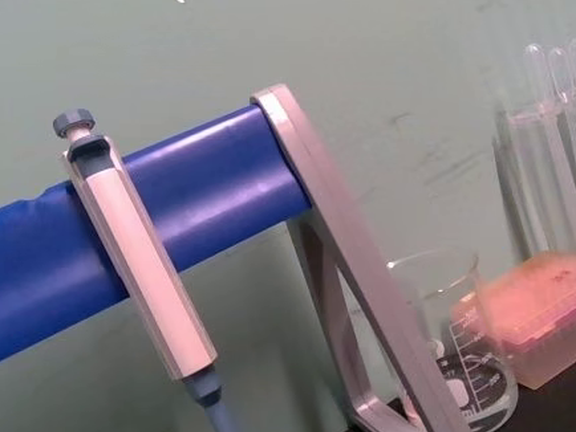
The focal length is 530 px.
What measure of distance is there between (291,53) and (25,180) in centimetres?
19.5

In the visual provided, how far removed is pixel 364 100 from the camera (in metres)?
0.392

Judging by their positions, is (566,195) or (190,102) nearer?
(190,102)

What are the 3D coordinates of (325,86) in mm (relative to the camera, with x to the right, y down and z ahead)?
(28, -93, 382)

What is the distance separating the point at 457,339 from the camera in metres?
0.334

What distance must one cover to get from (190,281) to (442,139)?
22.7 cm

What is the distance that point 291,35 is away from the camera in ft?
1.213

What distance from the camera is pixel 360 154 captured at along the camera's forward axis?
0.398 metres

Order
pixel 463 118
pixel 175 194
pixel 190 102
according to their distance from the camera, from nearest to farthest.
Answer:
1. pixel 175 194
2. pixel 190 102
3. pixel 463 118

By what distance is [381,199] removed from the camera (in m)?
0.411

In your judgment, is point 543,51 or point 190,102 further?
point 543,51

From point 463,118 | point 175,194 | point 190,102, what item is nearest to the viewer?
point 175,194

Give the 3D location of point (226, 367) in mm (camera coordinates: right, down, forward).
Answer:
(-47, 116, 396)

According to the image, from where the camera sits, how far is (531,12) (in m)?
0.446

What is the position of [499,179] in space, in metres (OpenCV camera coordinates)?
(0.184, -0.032, 0.448)

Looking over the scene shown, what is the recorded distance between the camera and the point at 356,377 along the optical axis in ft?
1.281

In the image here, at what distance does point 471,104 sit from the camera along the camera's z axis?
1.400 feet

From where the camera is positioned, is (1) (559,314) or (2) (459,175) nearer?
(1) (559,314)

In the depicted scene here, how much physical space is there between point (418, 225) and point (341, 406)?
0.530 feet

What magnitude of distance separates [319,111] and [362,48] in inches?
2.25

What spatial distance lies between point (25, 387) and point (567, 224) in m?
0.456

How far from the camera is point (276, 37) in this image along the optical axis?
1.204ft

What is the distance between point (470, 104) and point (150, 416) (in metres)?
0.350
